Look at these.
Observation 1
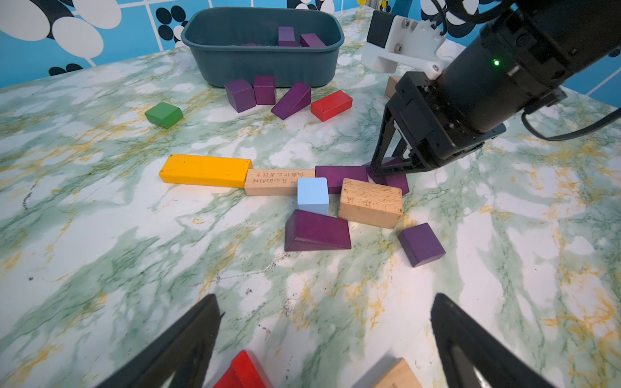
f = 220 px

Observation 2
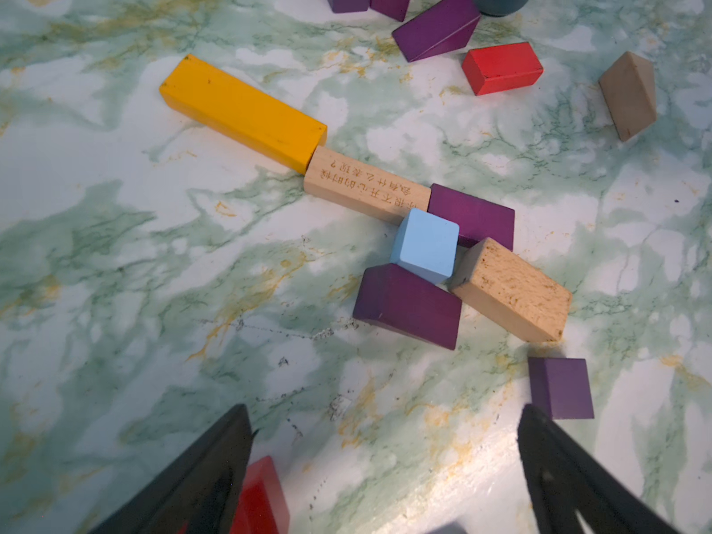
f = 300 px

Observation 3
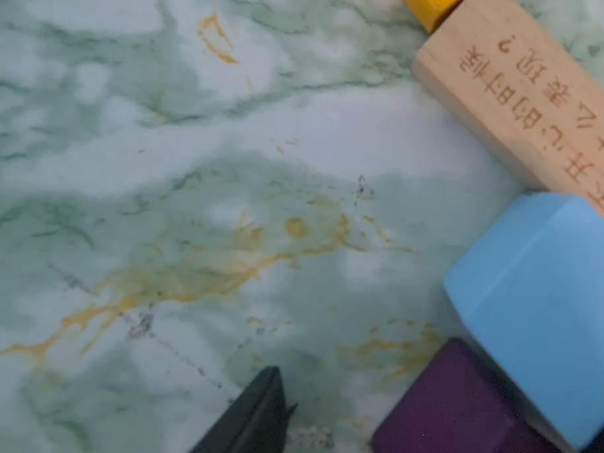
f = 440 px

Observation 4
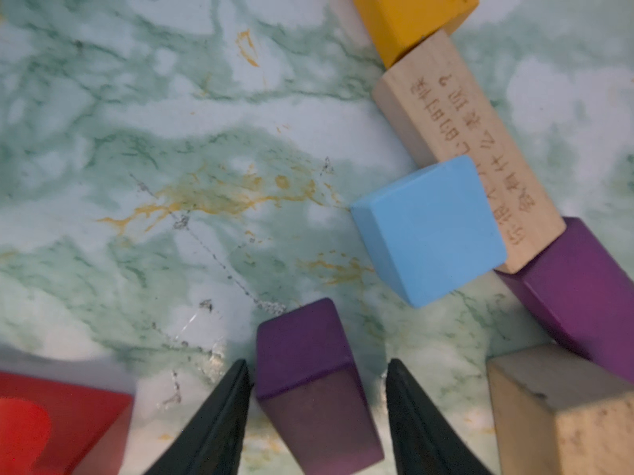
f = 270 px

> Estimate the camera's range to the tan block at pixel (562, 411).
Around 0.08 m
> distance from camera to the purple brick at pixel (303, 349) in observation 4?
Around 0.09 m
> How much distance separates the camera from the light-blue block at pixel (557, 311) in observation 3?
Around 0.08 m
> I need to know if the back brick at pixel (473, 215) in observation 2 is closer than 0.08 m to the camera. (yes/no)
No
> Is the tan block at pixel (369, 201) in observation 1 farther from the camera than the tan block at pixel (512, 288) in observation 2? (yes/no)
Yes
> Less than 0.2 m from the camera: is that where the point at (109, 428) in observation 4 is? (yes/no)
Yes
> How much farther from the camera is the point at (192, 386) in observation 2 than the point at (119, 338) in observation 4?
0.06 m
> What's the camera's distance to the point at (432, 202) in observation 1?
Around 0.25 m
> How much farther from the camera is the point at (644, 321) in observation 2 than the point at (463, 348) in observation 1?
0.13 m
